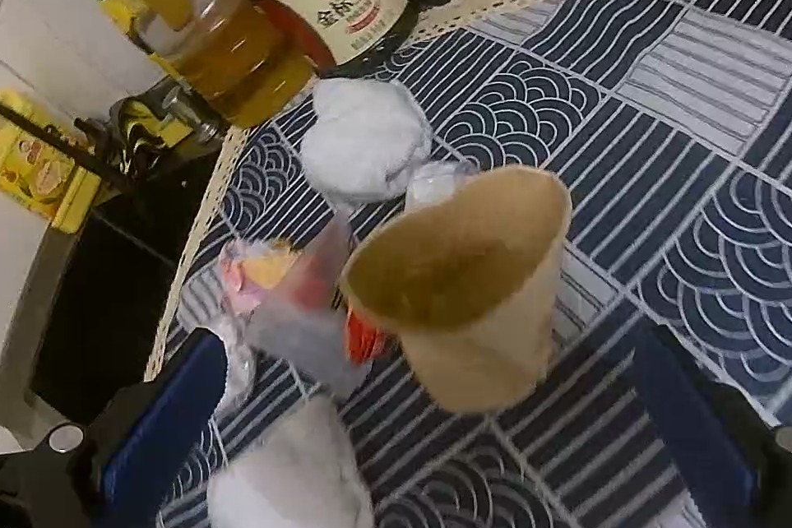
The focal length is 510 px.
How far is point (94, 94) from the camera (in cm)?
64.6
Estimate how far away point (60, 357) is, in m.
0.576
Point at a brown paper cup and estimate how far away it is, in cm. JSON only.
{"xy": [461, 275], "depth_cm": 16.5}
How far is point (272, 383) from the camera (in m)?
0.264
